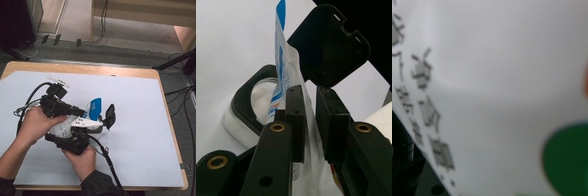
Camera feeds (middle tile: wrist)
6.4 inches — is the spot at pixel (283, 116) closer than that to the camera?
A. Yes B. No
A
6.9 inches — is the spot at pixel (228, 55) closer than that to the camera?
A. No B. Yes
A
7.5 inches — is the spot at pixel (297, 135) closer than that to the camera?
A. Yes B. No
A
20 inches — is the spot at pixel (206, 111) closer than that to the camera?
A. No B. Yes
B
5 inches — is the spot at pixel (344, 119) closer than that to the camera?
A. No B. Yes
B
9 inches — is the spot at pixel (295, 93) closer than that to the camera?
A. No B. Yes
B
